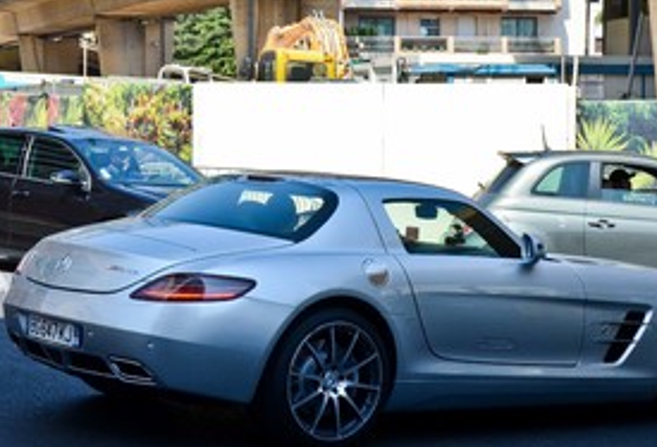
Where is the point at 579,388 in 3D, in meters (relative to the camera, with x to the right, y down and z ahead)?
(1.43, 0.94, 8.91)

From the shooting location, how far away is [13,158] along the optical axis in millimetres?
16561

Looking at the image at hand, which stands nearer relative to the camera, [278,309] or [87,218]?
[278,309]

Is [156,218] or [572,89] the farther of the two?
[572,89]

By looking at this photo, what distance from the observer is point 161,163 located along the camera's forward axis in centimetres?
1657

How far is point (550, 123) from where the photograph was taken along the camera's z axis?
23.9m

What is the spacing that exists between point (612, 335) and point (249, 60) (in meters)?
48.2

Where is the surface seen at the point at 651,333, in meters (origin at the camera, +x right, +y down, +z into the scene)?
(1.89, 0.64, 9.11)

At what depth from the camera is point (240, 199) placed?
8.60 metres

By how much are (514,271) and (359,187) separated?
1.00m

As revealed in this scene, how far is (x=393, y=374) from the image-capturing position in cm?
821

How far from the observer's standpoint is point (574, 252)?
14.1m

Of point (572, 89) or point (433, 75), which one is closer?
point (572, 89)

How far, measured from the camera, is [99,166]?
16.1m

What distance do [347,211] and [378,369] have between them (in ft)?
2.82

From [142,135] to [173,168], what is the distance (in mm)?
12152

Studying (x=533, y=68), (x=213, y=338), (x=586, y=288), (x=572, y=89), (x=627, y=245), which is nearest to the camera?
(x=213, y=338)

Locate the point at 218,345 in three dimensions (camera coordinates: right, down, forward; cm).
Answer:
(-52, 58, 758)

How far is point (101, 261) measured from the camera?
7893 millimetres

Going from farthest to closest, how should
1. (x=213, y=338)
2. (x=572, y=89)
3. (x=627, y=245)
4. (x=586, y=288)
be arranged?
(x=572, y=89) > (x=627, y=245) > (x=586, y=288) > (x=213, y=338)

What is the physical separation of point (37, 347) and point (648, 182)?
7972 millimetres

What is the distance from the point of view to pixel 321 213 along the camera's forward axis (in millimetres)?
8312

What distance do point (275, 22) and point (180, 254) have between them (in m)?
49.2
